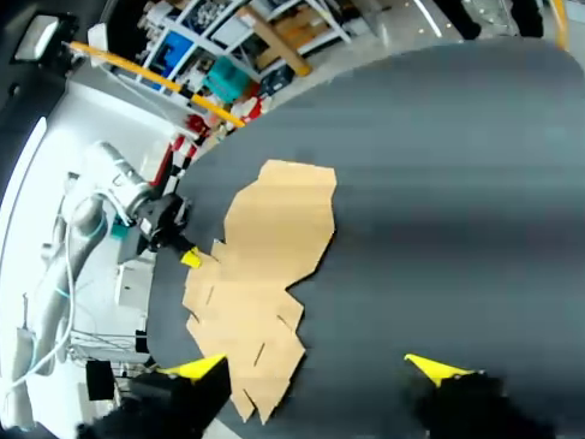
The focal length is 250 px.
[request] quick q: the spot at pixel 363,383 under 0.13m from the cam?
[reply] No.
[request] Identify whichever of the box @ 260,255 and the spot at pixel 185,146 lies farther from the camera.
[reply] The farther one is the spot at pixel 185,146.
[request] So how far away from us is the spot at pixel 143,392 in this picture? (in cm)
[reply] That's 5.6cm.
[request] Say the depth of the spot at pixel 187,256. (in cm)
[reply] Depth: 49.0cm.
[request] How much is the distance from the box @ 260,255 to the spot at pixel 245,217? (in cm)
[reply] Around 10.0cm, point to point.
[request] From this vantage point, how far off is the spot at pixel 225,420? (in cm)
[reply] It's about 33.0cm away.
